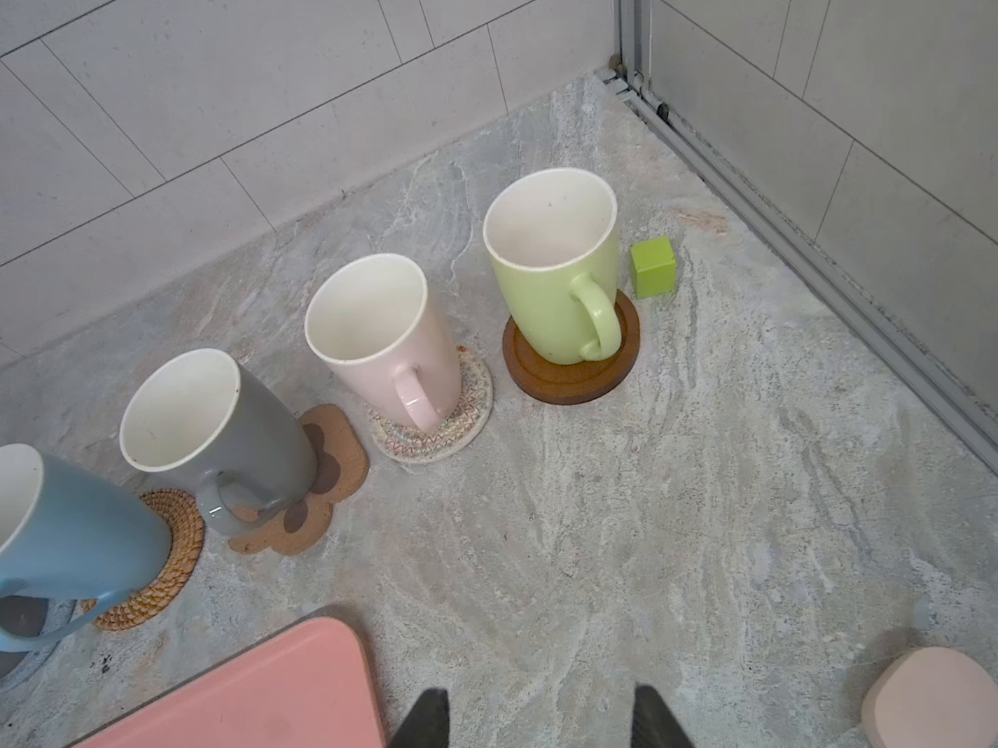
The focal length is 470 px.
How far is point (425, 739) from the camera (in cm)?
7.8
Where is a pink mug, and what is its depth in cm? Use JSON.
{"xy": [377, 331], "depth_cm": 33.6}
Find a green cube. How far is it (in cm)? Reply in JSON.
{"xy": [653, 255], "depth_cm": 36.3}
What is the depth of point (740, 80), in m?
0.430
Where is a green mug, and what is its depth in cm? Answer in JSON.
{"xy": [550, 226], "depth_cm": 32.4}
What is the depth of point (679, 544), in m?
0.299
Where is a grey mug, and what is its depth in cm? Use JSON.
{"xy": [181, 415], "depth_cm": 31.9}
